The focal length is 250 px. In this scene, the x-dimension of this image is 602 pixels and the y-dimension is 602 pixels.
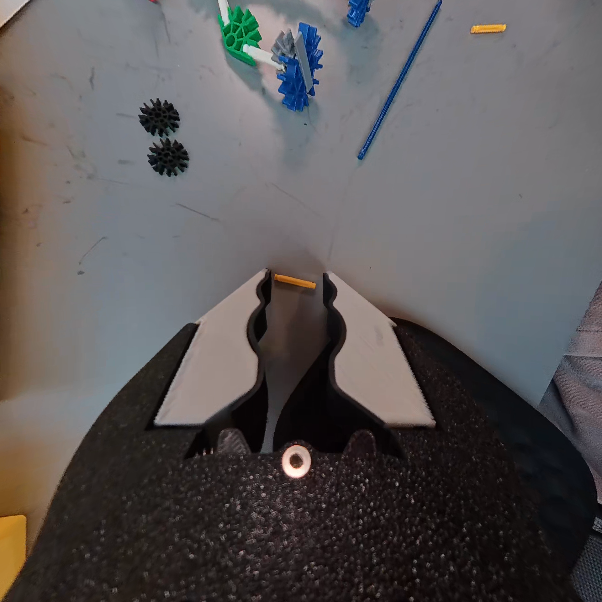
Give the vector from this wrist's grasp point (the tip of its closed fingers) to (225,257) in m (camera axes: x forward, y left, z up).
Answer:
(0.002, 0.046, 0.012)

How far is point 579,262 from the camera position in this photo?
0.578 ft

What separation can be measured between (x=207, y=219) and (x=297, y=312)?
0.261 ft

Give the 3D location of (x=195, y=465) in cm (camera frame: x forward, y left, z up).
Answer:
(5.1, 2.1, -3.3)

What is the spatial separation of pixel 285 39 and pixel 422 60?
11.1cm

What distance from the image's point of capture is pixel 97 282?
14.6 cm

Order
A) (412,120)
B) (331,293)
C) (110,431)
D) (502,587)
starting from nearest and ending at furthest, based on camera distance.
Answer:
1. (502,587)
2. (110,431)
3. (331,293)
4. (412,120)

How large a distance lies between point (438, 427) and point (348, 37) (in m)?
0.245

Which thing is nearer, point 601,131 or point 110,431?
point 110,431

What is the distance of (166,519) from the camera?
0.144 feet

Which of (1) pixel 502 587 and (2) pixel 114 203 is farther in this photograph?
(2) pixel 114 203

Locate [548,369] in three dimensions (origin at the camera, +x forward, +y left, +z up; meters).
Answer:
(0.166, -0.163, -0.045)

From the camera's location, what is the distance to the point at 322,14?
0.177 metres

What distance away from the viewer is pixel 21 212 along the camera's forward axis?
14.5 cm

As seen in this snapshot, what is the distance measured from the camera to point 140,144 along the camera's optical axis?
0.511ft

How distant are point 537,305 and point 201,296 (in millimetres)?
220

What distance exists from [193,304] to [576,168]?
0.284 m

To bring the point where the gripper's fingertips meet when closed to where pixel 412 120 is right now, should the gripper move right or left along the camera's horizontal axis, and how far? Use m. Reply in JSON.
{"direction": "right", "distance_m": 0.078}

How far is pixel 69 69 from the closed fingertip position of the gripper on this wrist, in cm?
19.2

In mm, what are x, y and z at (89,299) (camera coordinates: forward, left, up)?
(144, 121, 1)

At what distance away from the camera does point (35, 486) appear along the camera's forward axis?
13.2 centimetres

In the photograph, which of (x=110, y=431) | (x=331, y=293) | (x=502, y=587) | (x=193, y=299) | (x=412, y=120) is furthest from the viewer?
(x=412, y=120)

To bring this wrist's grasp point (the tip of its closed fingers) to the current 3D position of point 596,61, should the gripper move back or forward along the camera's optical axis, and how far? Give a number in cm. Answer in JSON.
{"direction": "forward", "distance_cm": 4.2}

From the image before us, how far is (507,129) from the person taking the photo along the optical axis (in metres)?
0.182

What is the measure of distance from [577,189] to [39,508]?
388 millimetres

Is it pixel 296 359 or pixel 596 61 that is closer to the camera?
pixel 296 359

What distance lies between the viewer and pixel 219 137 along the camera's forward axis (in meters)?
0.161
